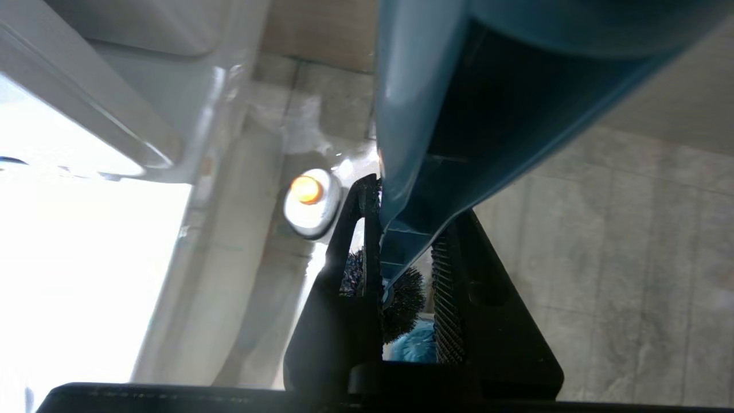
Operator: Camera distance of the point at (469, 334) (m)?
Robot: 0.075 m.
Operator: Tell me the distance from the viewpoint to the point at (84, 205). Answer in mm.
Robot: 243 mm.
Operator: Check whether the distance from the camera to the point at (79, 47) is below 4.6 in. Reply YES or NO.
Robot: NO.
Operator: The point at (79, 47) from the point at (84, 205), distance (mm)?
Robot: 136 mm.
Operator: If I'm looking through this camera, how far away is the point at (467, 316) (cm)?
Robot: 7.8 cm.
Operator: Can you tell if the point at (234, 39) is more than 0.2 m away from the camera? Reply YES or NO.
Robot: YES.
